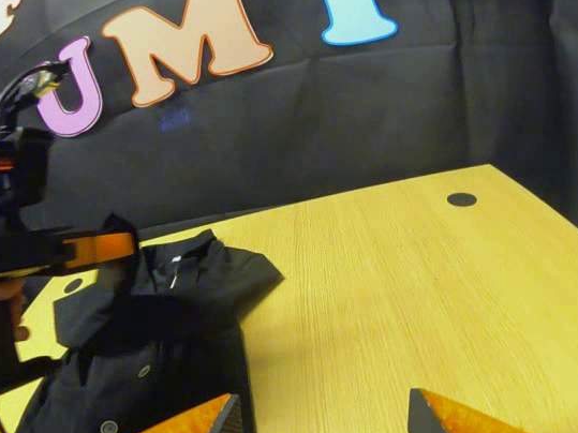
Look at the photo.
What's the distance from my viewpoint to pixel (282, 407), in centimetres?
28.0 centimetres
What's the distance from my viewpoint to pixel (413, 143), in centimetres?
73.3 centimetres
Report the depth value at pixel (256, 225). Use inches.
26.7 inches
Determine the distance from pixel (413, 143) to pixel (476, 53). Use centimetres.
28.6 centimetres
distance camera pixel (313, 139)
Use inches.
30.5 inches
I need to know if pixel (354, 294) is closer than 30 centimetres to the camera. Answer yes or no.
No
